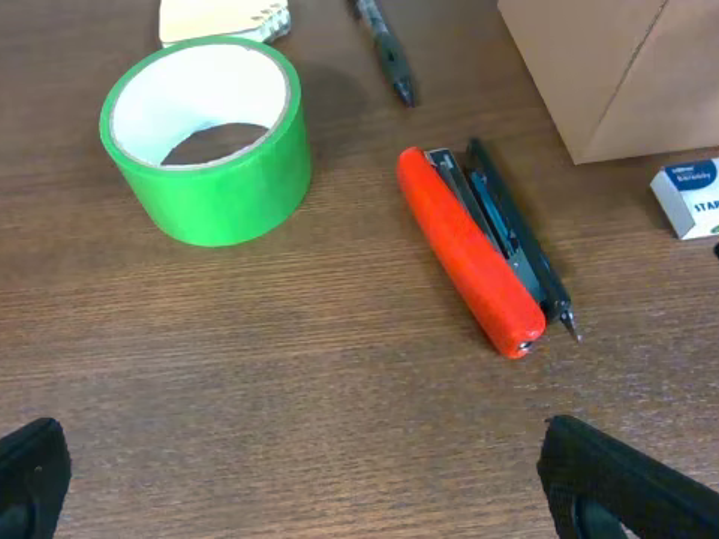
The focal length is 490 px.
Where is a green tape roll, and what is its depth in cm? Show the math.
Location: (217, 81)
Endpoints: (190, 41), (219, 244)
Span in pixels = sqrt((219 - 190)**2 + (244 - 41)**2) = 205 px
True span ~ 9.7 cm
Distance = focal length * true span / span in pixels = 490 * 9.7 / 205 = 23.2 cm
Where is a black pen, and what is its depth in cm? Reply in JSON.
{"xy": [388, 47], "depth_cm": 28.2}
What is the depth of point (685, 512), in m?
0.061
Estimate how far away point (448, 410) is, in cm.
18.5
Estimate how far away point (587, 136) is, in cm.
22.3
